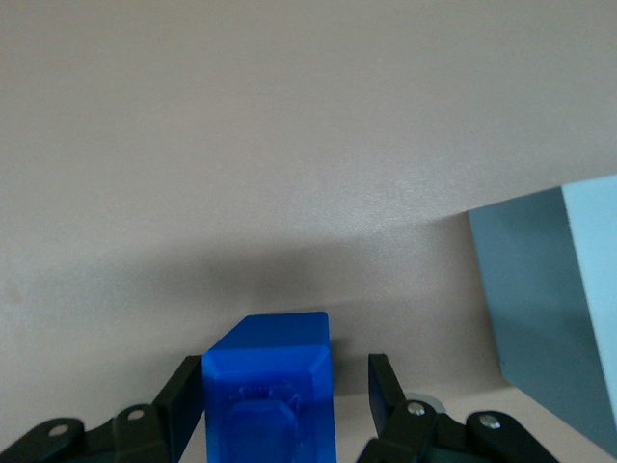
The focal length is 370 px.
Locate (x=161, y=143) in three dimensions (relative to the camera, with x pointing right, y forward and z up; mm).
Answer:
(-83, 204, 49)

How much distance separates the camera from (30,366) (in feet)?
0.656

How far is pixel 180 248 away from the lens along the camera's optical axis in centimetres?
20.1

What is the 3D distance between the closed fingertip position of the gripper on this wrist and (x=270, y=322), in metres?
0.026

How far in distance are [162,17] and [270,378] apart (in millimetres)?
202

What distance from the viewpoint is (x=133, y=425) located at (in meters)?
0.098

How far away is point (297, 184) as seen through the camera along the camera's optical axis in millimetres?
201

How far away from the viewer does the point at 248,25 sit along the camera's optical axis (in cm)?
20.6

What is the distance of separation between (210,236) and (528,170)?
17.4 cm

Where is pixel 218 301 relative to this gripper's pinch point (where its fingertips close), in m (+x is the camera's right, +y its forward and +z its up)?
(-0.041, 0.044, 0.016)

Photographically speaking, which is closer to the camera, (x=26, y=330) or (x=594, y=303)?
(x=594, y=303)

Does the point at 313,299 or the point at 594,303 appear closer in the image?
the point at 594,303

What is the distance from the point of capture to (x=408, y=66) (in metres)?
0.202

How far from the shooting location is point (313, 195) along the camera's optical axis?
200 millimetres

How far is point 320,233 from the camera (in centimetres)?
19.9

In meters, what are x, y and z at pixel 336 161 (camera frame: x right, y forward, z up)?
(0.013, 0.201, 0.038)

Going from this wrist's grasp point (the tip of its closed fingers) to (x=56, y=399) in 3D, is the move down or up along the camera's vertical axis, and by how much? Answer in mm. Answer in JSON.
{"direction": "down", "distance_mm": 37}

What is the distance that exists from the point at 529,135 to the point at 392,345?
0.134 meters

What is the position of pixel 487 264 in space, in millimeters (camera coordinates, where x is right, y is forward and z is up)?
(87, 183, -16)

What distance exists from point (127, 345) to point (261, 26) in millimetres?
190

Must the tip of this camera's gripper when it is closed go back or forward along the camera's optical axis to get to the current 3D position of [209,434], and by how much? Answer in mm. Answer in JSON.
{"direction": "back", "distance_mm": 31}

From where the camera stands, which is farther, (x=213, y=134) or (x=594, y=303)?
(x=213, y=134)

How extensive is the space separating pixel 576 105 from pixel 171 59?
0.223 meters

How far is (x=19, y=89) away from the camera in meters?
0.208

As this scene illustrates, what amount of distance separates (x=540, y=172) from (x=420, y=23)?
10.4 cm
